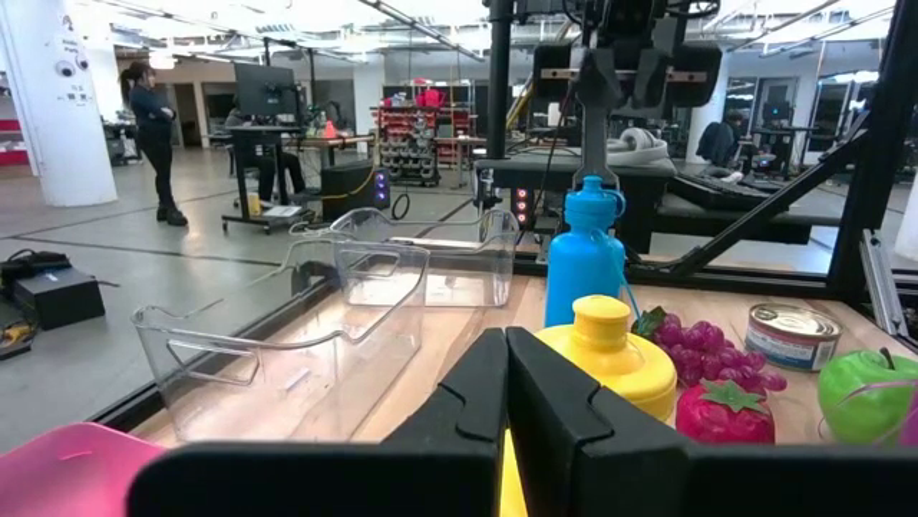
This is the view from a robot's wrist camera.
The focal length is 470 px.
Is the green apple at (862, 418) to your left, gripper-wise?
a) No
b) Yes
a) No
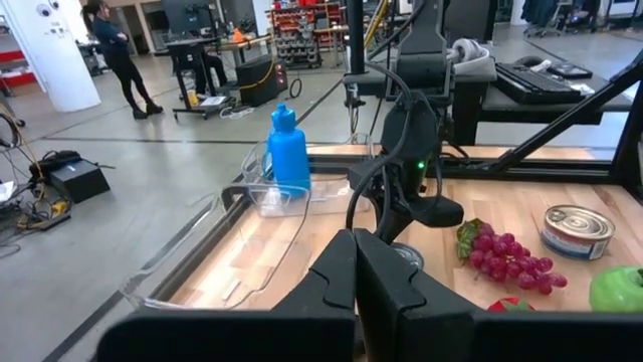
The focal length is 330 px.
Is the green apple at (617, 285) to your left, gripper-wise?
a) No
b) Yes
a) No
